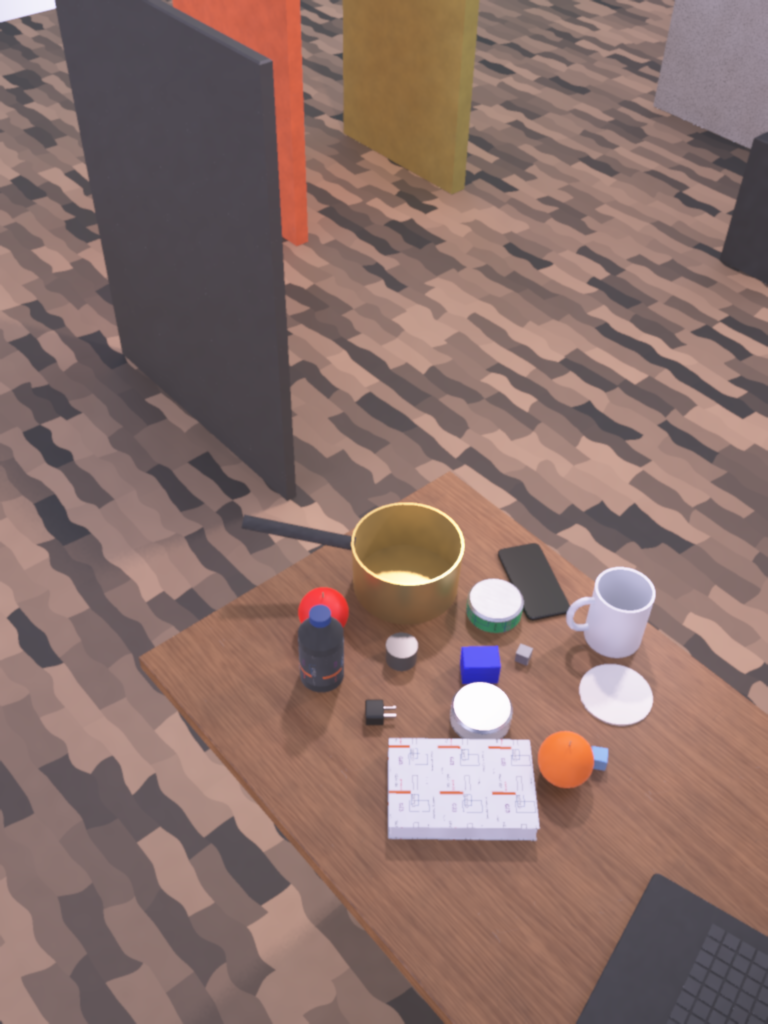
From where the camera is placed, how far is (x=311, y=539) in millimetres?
1587

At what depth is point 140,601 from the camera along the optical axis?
2.523 meters

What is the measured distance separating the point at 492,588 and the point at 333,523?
1.154 m

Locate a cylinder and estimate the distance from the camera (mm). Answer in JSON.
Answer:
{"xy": [401, 651], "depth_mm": 1523}

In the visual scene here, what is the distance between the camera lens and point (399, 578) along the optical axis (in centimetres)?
165.9

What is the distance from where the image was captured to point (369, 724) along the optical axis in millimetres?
1466

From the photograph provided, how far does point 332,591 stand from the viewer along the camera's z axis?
5.114 feet

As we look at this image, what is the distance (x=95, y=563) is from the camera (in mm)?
2605

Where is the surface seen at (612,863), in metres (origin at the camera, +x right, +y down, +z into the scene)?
(0.290, 0.446, 1.334)

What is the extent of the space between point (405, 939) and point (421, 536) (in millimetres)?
640

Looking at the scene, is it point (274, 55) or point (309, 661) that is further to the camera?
point (274, 55)

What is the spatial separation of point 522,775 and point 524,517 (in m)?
1.416

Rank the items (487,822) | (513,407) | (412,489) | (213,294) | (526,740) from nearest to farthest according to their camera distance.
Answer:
(487,822) → (526,740) → (213,294) → (412,489) → (513,407)

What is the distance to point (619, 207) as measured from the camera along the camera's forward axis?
3.896 m

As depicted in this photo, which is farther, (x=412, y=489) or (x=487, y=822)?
(x=412, y=489)

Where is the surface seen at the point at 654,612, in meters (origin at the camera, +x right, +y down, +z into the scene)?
(0.651, 0.242, 2.531)

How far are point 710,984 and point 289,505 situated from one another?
1.760m

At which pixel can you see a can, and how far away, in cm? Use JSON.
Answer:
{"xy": [494, 606], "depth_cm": 158.2}

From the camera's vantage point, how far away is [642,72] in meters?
4.757
